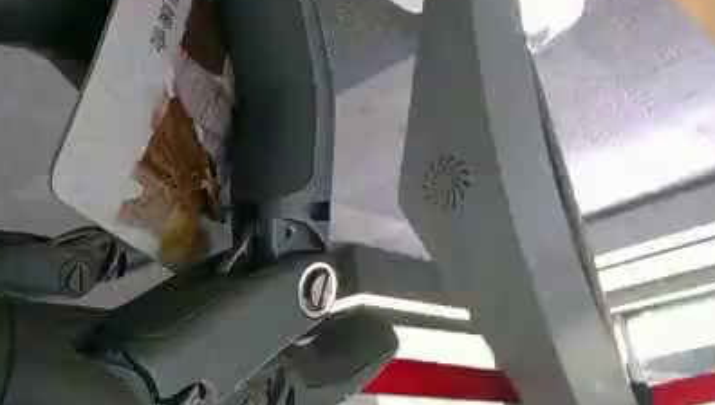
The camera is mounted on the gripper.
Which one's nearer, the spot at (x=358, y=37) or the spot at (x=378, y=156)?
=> spot at (x=358, y=37)
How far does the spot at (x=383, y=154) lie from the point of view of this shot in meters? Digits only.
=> 2.3
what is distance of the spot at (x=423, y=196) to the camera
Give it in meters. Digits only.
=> 1.3
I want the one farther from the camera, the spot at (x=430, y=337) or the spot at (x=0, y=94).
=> spot at (x=430, y=337)
